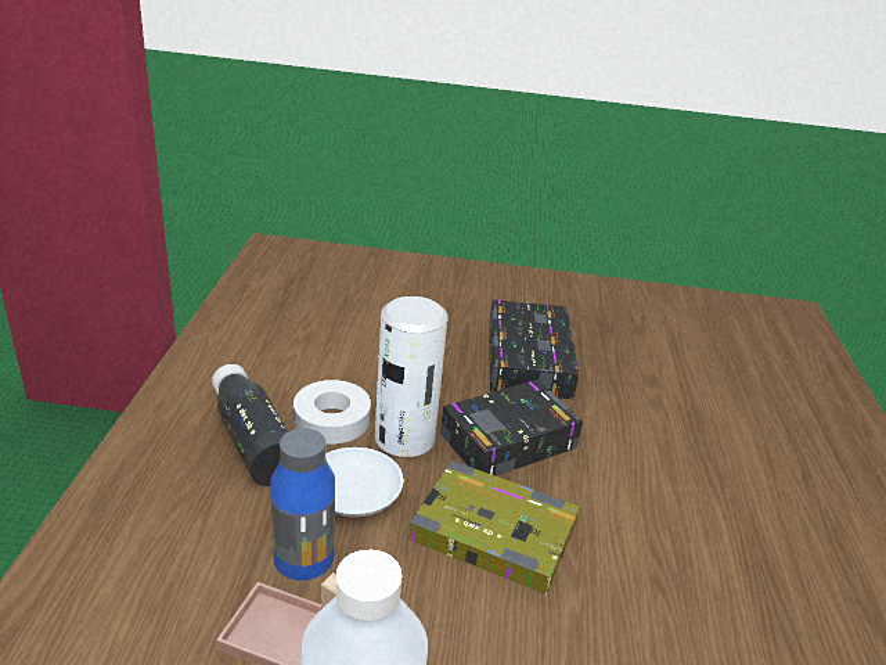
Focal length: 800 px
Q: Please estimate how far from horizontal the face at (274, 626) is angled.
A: ~0°
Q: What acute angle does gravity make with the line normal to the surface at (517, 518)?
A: ~0°
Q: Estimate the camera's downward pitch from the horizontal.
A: ~32°
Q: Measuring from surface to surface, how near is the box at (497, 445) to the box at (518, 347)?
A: ~1.6 cm
